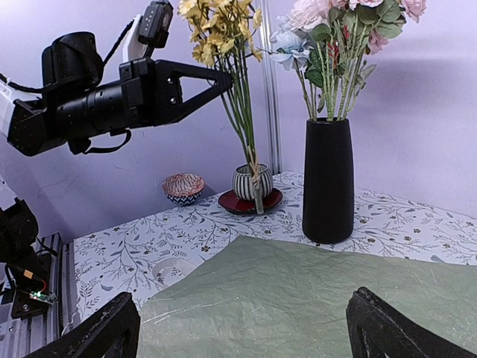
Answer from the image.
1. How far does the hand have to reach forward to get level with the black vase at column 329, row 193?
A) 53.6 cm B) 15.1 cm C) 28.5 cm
C)
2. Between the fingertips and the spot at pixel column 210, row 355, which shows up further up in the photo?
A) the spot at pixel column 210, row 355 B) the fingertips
B)
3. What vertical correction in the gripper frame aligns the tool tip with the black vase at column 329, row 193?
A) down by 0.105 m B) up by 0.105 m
A)
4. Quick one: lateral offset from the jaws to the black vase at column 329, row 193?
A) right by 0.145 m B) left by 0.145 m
A)
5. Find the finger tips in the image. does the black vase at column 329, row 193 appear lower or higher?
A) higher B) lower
A)
